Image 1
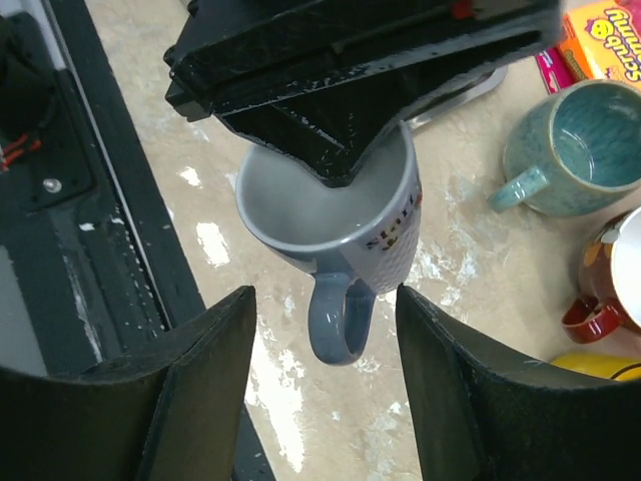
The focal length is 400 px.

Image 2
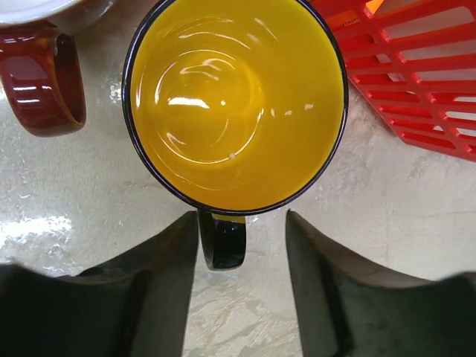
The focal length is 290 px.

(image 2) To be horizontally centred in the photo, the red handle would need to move right.
